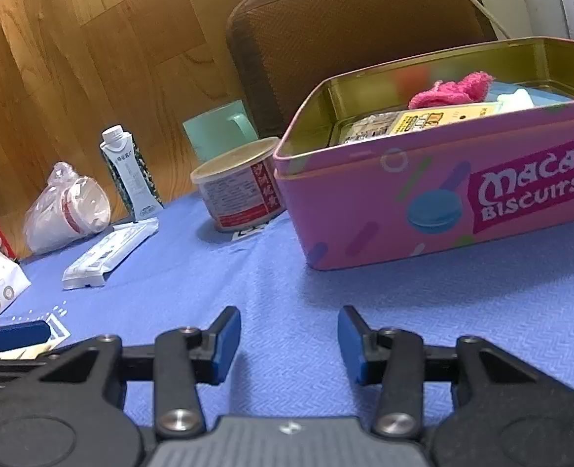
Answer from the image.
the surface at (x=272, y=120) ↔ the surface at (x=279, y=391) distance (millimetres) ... 406
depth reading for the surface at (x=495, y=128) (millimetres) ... 143
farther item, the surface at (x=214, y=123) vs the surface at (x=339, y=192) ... surface at (x=214, y=123)
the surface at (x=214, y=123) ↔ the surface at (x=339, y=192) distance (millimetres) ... 275
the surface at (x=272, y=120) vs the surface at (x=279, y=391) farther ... surface at (x=272, y=120)
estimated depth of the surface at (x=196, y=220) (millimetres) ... 365
